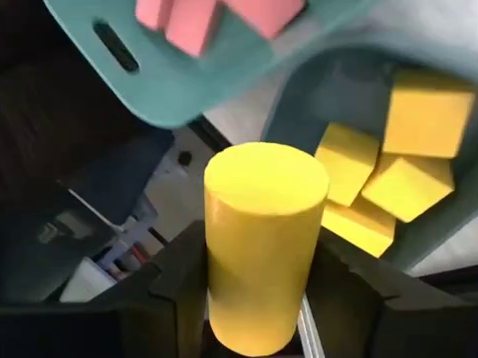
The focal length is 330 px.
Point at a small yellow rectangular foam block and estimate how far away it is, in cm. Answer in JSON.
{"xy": [346, 153], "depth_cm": 16.2}
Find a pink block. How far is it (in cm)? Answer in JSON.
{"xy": [191, 26], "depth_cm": 16.6}
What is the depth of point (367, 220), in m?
0.180
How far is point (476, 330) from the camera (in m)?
0.040
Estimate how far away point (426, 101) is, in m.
0.132
